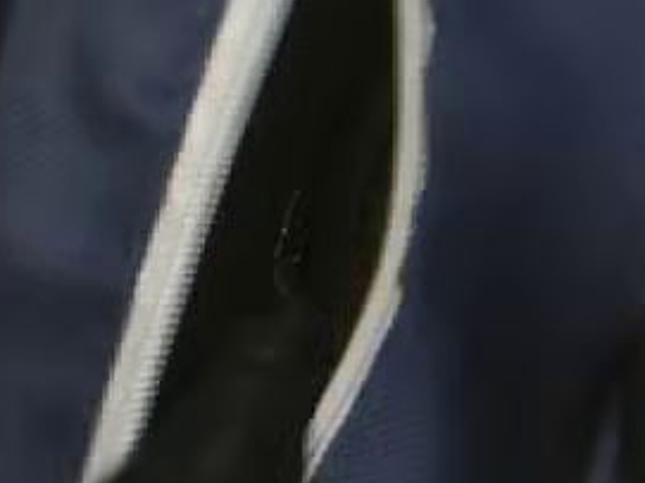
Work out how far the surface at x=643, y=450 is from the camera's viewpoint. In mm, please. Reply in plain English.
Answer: I'd estimate 106 millimeters.
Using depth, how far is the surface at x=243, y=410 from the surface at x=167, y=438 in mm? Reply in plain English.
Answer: Just about 7 millimeters.
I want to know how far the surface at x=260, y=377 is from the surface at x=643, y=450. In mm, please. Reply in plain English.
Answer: Close to 35 millimeters.
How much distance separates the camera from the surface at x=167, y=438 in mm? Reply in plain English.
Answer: Approximately 95 millimeters.
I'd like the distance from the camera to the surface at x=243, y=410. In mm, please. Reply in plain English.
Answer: Approximately 99 millimeters.
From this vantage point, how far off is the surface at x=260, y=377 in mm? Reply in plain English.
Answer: It's about 105 millimeters away.
